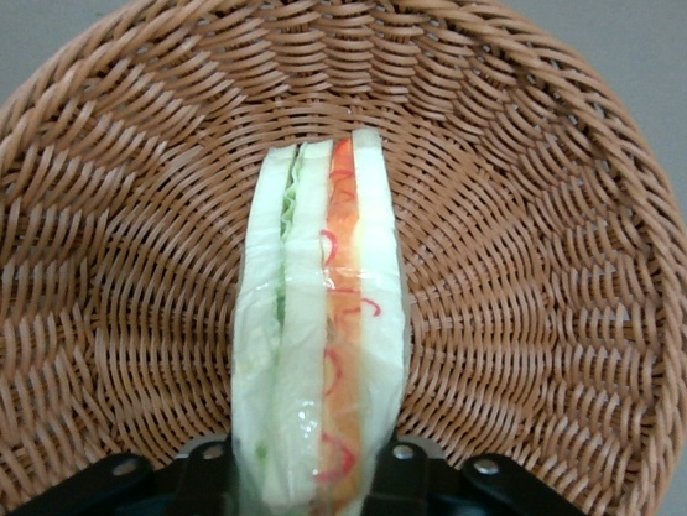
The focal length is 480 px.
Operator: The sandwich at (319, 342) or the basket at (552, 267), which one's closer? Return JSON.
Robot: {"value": "sandwich"}
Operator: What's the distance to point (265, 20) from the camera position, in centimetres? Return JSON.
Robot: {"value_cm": 18.1}
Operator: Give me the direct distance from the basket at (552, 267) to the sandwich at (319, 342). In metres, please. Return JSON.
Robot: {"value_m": 0.145}
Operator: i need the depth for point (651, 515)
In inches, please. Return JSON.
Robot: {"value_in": 7.3}
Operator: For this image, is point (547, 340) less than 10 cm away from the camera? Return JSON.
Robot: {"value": false}
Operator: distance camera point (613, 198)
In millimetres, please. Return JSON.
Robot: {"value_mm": 188}
